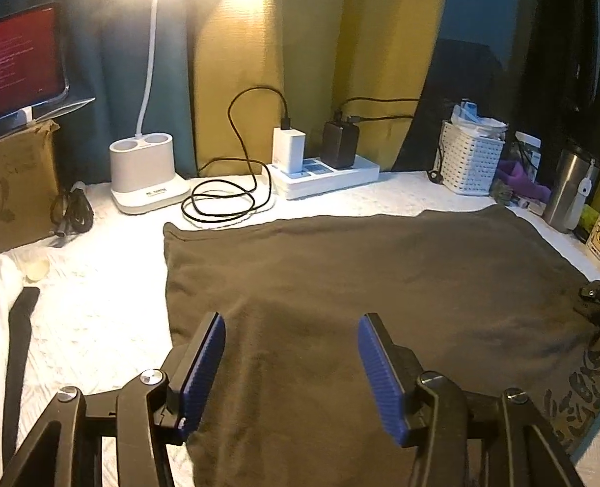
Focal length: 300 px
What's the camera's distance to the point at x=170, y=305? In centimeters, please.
Its depth is about 22.5 centimeters.
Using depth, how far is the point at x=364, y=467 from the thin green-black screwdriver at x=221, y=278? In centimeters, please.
I can't answer that: there isn't a thin green-black screwdriver in the photo.
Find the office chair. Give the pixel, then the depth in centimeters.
I can't find the office chair in this picture.
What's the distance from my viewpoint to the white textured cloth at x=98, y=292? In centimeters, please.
22.2 centimeters from the camera.
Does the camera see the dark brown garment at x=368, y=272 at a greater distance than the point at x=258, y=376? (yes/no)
yes
